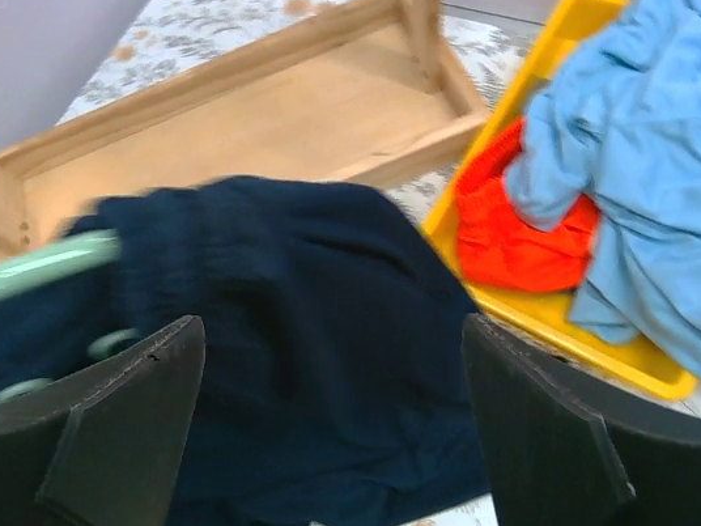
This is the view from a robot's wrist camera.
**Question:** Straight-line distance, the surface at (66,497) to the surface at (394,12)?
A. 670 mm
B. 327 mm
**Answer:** A.

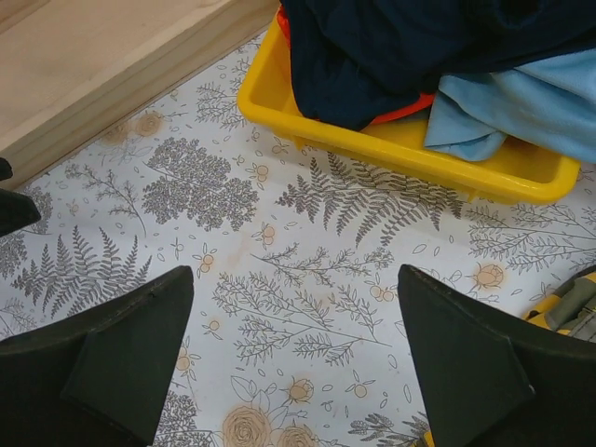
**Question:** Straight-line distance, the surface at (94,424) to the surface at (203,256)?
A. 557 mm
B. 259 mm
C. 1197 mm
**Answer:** B.

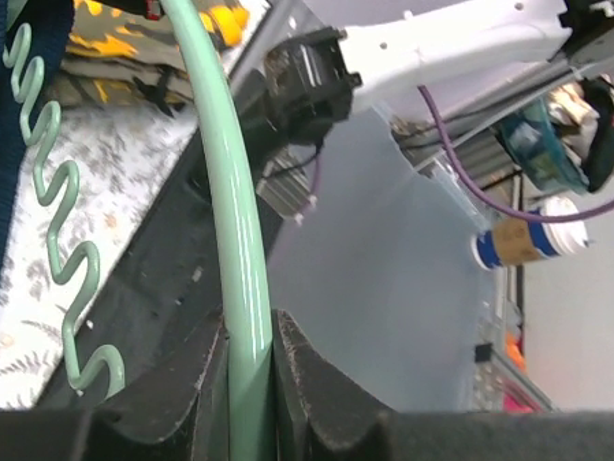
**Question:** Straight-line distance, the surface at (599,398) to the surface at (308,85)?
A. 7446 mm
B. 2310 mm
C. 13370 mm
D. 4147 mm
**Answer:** B.

